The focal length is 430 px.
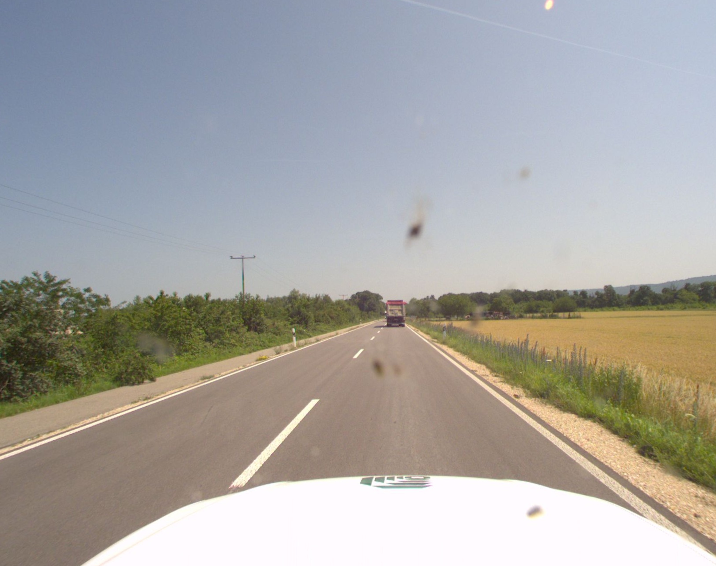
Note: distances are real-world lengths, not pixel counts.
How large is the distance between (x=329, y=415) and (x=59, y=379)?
32.3 feet

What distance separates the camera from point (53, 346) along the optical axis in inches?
453

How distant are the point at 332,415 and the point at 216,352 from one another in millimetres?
18077

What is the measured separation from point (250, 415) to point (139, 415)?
2384mm

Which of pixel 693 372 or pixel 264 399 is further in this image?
pixel 693 372

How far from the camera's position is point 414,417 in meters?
6.33

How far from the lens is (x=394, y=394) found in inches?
325

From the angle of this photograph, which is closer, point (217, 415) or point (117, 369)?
point (217, 415)

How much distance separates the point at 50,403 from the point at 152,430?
6380 millimetres

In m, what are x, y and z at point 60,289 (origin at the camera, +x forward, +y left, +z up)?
(46.08, 30.03, -0.80)

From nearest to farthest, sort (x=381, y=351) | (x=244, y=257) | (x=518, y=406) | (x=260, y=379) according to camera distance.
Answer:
(x=518, y=406) < (x=260, y=379) < (x=381, y=351) < (x=244, y=257)

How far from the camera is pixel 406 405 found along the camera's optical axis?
721cm

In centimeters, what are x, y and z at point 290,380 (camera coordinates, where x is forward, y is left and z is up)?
(1063, 162, -240)

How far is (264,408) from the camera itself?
24.5 ft

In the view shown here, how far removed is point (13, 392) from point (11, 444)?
4234 mm

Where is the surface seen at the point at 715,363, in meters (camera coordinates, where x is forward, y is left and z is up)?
(14.66, -13.14, -2.90)

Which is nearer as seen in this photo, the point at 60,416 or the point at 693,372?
the point at 60,416

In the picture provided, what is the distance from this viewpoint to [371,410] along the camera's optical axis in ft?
22.9

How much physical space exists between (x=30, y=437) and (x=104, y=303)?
43.6 meters

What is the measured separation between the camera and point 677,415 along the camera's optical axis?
6205 millimetres

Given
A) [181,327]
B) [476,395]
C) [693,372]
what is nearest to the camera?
[476,395]

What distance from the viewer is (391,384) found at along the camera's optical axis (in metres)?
9.41

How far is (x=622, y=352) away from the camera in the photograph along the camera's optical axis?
63.4 ft
